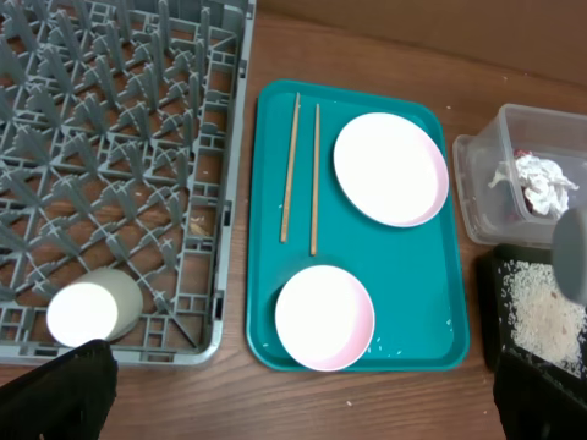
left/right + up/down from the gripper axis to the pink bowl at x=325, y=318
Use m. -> It's 0.023 m right and 0.245 m down.
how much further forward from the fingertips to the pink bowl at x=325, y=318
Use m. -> Still 0.309 m.
